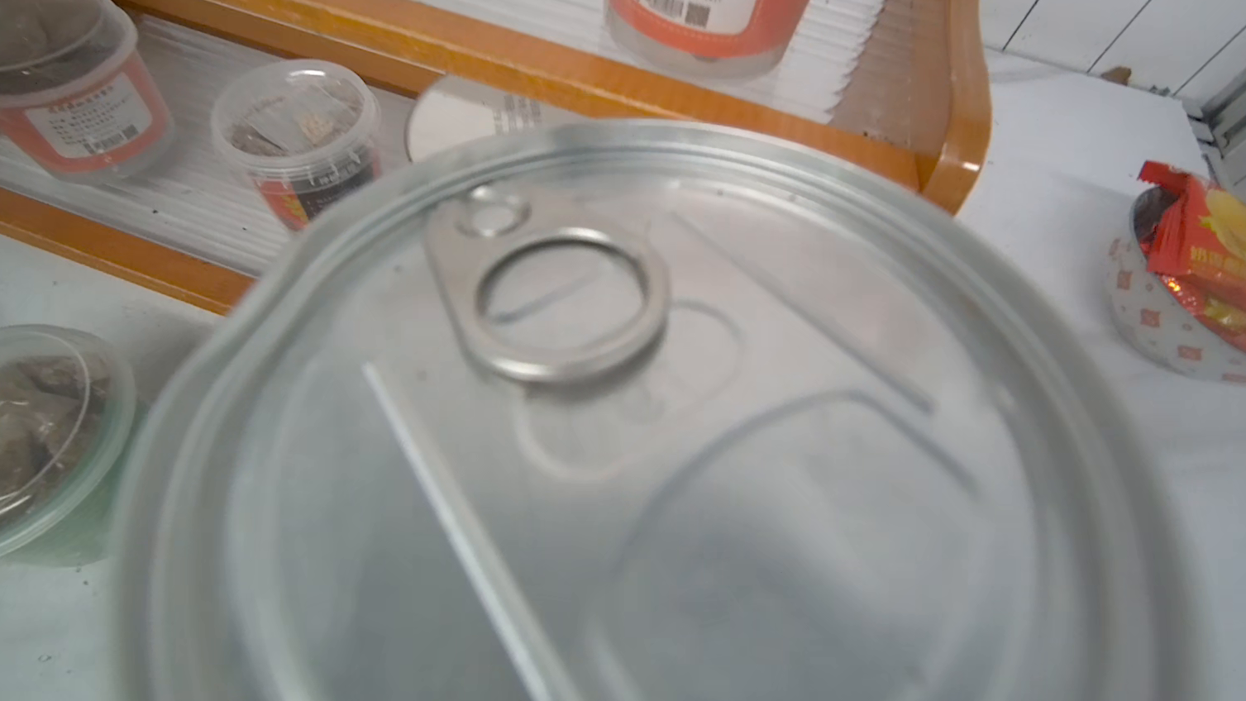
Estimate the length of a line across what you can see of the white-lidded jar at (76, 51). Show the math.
Physical span ≈ 8.1 cm
Endpoints: (12, 140), (112, 2)
Span in the image = √((112 - 12)² + (140 - 2)²) = 170 px
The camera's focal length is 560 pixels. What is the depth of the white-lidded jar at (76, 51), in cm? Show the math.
Distance from the camera = focal length × physical span / span in the image = 560 × 8.1 / 170 = 26.7 cm
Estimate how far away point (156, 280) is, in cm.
28.7
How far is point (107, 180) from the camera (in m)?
0.315
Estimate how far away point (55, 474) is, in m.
0.188
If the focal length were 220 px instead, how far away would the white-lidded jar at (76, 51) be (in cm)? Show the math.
Distance from the camera = focal length × physical span / span in the image = 220 × 8.1 / 170 = 10.5 cm
